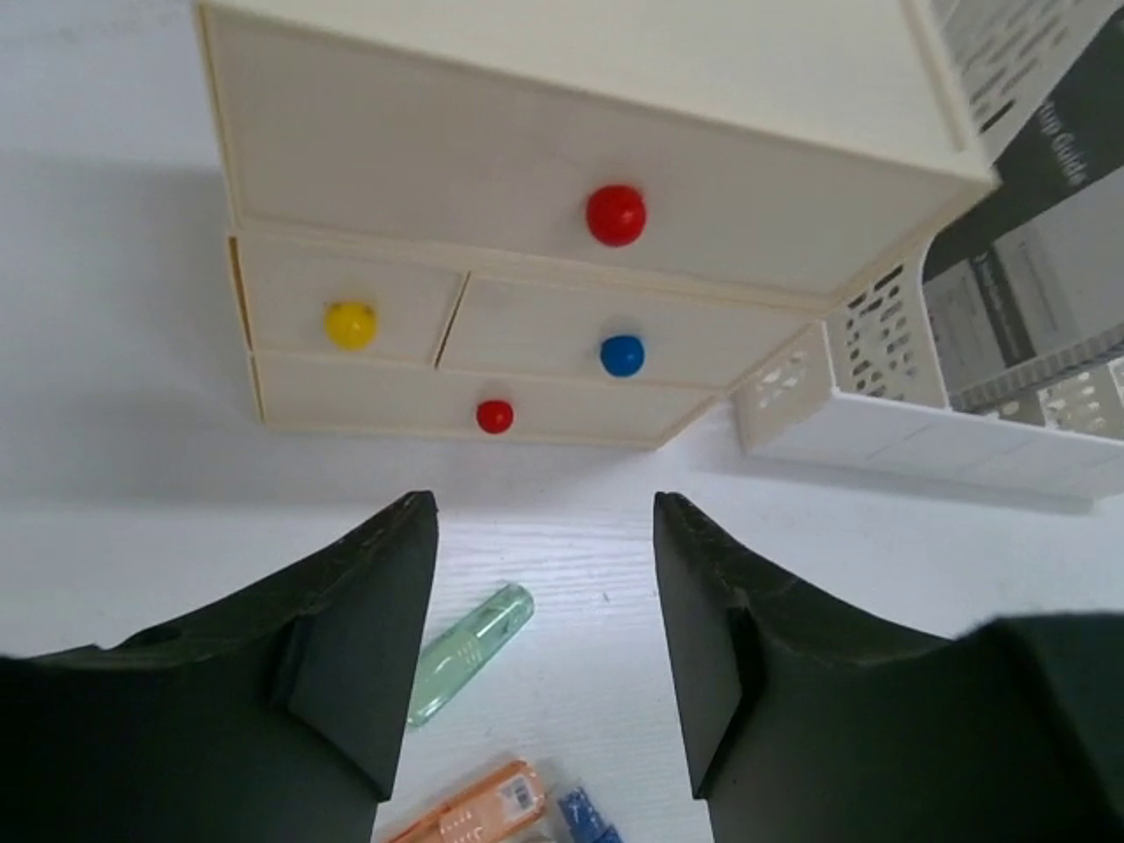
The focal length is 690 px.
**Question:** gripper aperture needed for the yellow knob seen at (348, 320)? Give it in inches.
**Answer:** 0.7 inches.

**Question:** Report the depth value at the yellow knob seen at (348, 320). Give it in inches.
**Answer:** 9.9 inches.

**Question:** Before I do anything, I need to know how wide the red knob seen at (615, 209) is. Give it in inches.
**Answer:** 0.7 inches.

